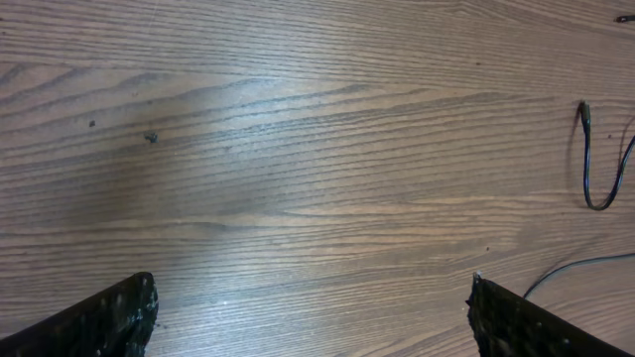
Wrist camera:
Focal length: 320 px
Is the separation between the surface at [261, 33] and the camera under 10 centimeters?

No.

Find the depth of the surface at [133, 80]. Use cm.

25.3

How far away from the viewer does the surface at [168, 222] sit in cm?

27.5

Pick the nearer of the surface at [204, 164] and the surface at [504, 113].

surface at [204, 164]

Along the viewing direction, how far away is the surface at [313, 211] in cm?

31.6

